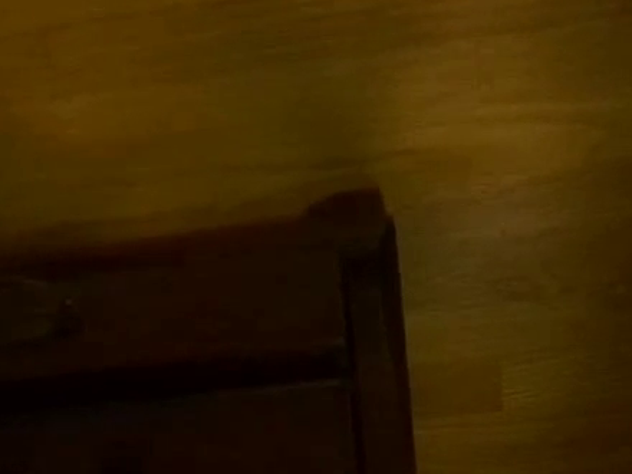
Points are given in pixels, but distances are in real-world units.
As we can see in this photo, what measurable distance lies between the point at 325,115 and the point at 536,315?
264mm

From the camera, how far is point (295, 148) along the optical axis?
918mm

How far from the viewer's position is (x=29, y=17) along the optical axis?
0.882 metres

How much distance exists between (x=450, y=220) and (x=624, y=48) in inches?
7.70

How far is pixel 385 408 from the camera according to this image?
0.558 meters

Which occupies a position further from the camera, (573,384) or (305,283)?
(573,384)

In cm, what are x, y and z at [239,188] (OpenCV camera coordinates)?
(-6.8, -4.1, 92.9)

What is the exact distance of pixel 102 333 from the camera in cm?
65.0

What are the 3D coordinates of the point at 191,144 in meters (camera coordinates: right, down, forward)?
(-0.108, -0.079, 0.916)

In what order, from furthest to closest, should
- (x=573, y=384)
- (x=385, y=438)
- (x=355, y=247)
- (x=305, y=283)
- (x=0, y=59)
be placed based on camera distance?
1. (x=573, y=384)
2. (x=0, y=59)
3. (x=355, y=247)
4. (x=305, y=283)
5. (x=385, y=438)

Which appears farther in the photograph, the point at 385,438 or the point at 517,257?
the point at 517,257

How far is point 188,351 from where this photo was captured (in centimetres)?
60.6

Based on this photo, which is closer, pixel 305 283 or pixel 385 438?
pixel 385 438

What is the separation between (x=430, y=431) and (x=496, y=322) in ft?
0.416

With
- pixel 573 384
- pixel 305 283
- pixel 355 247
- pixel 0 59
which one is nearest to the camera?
pixel 305 283

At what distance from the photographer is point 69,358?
0.620 metres

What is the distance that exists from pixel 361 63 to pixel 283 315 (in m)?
0.311

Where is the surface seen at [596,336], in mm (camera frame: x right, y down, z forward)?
(254, 92, 972)

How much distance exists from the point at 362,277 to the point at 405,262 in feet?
0.714

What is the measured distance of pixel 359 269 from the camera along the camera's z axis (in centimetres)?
75.0

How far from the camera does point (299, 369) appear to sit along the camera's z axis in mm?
595

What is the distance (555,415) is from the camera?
3.274ft

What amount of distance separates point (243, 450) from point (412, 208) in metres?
0.449
